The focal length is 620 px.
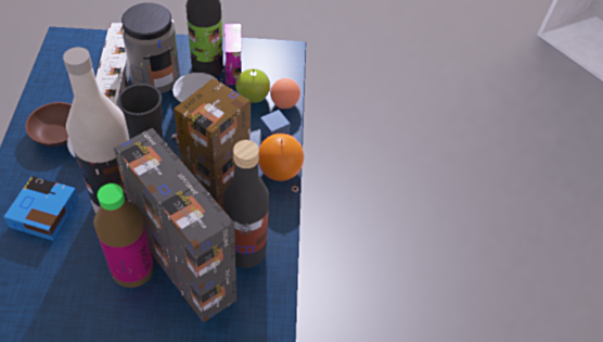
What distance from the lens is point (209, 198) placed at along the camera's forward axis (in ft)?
2.388

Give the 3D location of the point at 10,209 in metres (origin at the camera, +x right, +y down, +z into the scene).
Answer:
(-0.433, 0.056, 0.898)

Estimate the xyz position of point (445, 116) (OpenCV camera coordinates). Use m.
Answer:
(0.529, -0.200, 2.344)

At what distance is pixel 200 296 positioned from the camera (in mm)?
780

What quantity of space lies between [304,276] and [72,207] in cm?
104.9

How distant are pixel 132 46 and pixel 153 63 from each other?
4.5cm

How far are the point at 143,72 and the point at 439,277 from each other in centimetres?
121.2

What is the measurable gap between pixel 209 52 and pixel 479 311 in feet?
3.949

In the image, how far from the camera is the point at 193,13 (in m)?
1.029

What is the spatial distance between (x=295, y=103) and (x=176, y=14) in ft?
5.572

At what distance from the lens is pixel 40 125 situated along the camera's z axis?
1030 mm

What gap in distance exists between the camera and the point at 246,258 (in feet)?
2.887

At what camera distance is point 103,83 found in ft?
3.474

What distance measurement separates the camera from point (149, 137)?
779mm

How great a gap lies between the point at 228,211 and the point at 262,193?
5.3cm

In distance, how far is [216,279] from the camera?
2.552 feet

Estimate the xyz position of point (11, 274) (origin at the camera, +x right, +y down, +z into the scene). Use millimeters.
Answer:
(-417, 148, 864)

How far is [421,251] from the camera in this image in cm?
197.2
